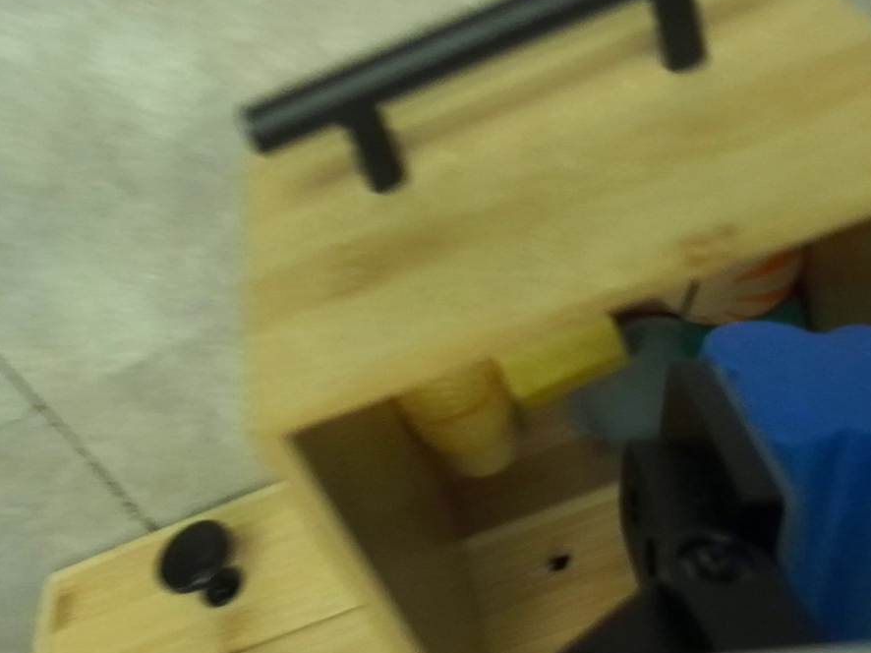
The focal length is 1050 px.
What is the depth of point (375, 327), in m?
0.22
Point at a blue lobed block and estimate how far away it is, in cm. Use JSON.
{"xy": [852, 457], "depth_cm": 14.7}
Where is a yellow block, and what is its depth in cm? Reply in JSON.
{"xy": [560, 363], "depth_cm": 34.0}
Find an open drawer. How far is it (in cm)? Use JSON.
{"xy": [640, 203], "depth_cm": 21.6}
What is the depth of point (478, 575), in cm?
39.0
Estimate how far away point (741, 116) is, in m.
0.23
